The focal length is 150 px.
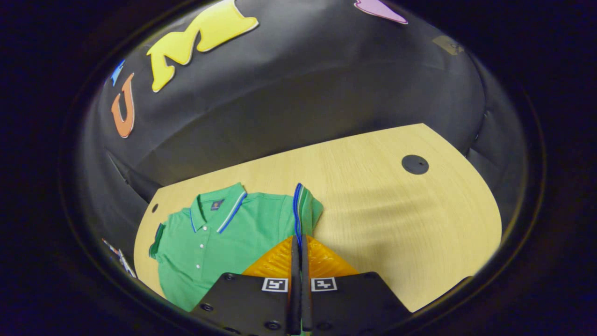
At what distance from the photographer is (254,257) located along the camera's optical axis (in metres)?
0.173

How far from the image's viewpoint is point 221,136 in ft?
1.109

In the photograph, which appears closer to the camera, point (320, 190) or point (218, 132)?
point (320, 190)

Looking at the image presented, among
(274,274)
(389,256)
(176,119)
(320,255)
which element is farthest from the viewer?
(176,119)

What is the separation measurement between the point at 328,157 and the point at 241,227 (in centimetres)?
23.2

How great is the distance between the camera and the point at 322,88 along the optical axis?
0.261m

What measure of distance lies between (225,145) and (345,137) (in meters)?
0.309

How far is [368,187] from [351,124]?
0.187 m

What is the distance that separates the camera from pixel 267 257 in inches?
3.60

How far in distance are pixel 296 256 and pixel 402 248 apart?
0.470ft

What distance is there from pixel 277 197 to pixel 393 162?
0.765 ft

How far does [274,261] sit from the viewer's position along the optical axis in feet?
0.282

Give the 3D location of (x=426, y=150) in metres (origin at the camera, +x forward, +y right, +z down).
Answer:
(0.233, 0.275, -0.044)

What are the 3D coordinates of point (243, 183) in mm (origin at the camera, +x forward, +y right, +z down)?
(331, -128, 41)

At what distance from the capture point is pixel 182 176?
446mm

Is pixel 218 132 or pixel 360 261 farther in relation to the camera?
pixel 218 132

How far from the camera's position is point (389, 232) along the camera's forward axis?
0.154m

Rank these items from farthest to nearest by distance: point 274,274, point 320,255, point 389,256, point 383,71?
point 383,71 → point 389,256 → point 320,255 → point 274,274

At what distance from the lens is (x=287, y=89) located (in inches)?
10.32

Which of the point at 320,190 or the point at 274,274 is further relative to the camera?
the point at 320,190

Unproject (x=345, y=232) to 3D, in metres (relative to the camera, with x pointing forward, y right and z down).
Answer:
(0.178, 0.064, 0.099)

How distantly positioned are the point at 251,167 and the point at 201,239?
23.3cm

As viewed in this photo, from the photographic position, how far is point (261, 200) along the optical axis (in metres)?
0.265
